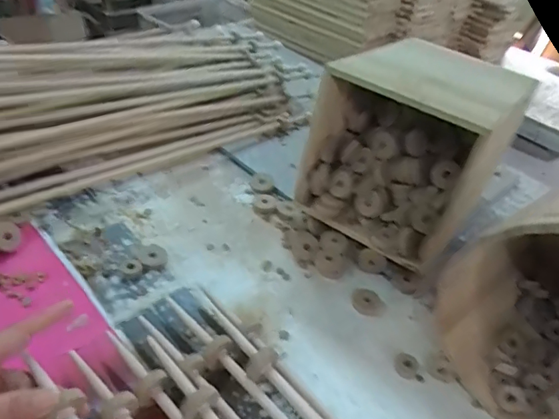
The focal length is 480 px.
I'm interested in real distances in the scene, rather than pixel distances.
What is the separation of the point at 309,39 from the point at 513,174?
2.024ft

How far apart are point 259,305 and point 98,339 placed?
17.5cm

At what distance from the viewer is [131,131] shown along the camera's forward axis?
0.712m

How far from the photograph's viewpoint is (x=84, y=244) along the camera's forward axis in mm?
602

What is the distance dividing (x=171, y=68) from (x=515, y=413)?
694mm

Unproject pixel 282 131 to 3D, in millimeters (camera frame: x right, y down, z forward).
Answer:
(6, -136, 834)

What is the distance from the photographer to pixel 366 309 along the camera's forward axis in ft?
1.872

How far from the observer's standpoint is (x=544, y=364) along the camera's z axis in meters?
0.516

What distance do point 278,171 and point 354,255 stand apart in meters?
0.225

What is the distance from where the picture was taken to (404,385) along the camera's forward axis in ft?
1.647

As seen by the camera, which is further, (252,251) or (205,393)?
(252,251)

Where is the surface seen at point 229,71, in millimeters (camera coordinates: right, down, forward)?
(-87, -241, 836)

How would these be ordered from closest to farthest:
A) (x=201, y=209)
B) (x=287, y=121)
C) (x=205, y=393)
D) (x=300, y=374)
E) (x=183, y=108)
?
(x=205, y=393) < (x=300, y=374) < (x=201, y=209) < (x=183, y=108) < (x=287, y=121)

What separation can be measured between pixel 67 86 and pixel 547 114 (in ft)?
6.604

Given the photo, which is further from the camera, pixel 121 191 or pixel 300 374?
pixel 121 191

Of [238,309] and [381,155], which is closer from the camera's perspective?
[238,309]

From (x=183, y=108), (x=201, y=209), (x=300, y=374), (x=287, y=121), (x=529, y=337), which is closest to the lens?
(x=300, y=374)

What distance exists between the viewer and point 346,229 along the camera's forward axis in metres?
0.632

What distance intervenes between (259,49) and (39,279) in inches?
22.58

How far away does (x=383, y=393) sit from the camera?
49.2 cm

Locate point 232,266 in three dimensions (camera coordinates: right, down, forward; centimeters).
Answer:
(-5.9, 7.2, 60.5)

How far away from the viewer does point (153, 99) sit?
2.418 feet

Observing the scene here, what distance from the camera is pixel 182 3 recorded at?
2.233 metres
